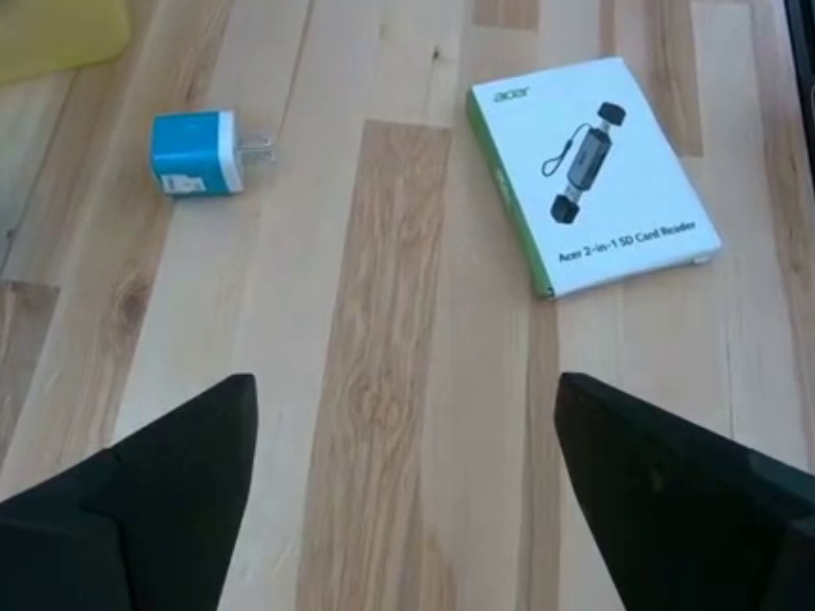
How far to the side of the end effector does the white card-reader box at 592,173 lie in m? Leave out the unit. Use signs: + is left. Answer: -0.105
How much more forward travel do the fingers need to be level with the white card-reader box at 592,173 in m? Leave out the unit. Answer: 0.205
What vertical offset, in the gripper frame, lies between the white card-reader box at 592,173 and the gripper's approach axis in m? Leave out the unit. Use signs: + is up. Answer: +0.010
